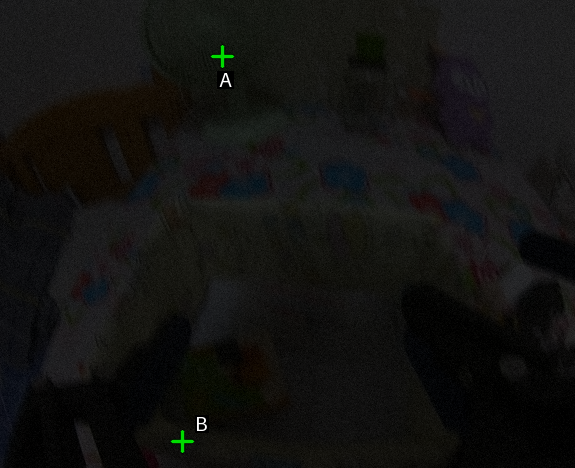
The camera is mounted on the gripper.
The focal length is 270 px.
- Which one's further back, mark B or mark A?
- mark A
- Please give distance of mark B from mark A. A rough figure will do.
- about 41 cm
